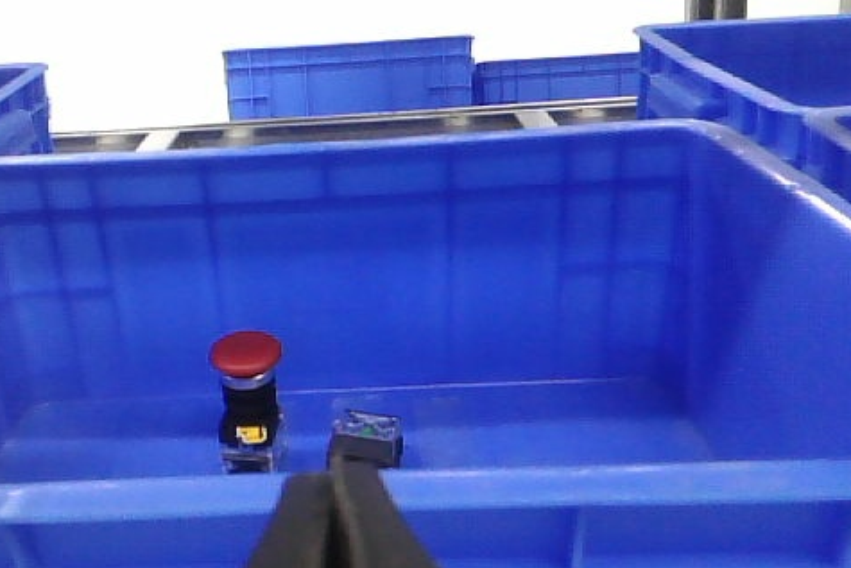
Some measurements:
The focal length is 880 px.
Question: Could a parallel gripper set to 8.6 cm close around the red button?
Answer: yes

Question: how far away is the red button from the camera in this shot
Answer: I'd estimate 46 cm.

